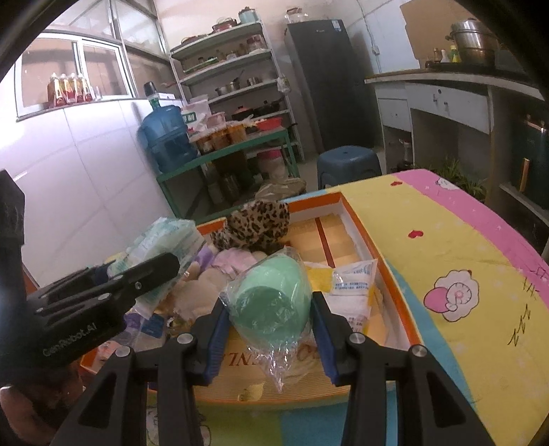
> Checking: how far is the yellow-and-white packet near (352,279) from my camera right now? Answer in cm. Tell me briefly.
Close to 14.6 cm.
